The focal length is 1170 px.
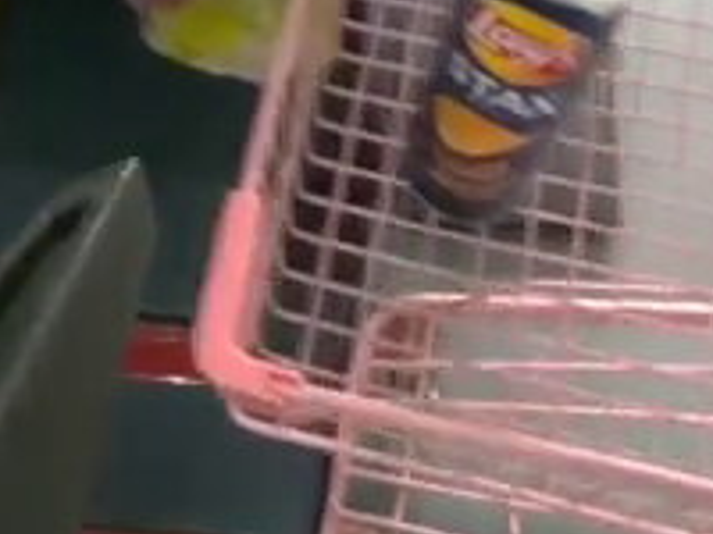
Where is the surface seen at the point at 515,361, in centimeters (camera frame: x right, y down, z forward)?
(15.7, 9.4, 115.1)

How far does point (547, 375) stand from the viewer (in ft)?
3.749

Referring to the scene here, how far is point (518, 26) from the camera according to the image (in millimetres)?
429

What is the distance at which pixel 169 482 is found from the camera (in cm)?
102.8

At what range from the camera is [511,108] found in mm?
480

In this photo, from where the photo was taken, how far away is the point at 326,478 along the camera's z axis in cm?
102.4

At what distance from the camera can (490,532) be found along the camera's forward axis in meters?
1.075

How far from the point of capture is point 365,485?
1045mm

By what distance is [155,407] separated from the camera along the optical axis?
41.26 inches

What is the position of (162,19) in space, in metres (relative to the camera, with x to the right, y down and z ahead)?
(-0.112, -0.145, 0.708)

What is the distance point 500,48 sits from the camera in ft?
1.462
